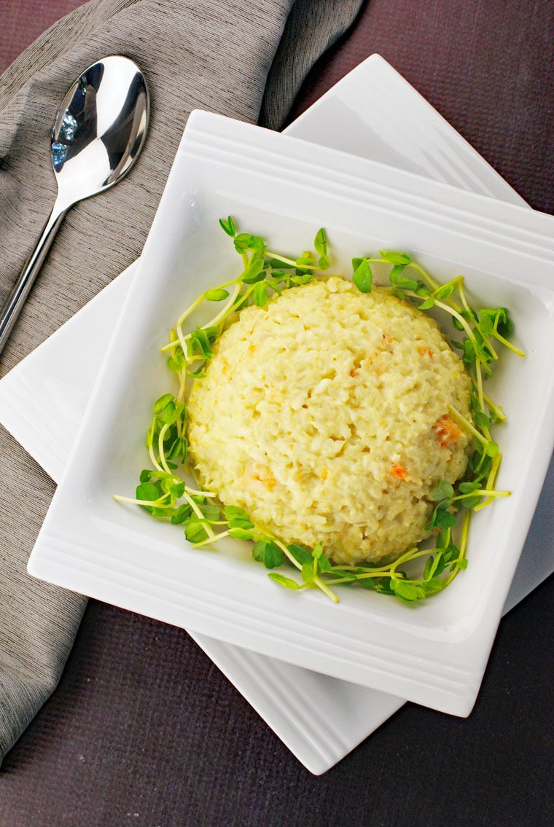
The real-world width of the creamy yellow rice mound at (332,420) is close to 12 cm.
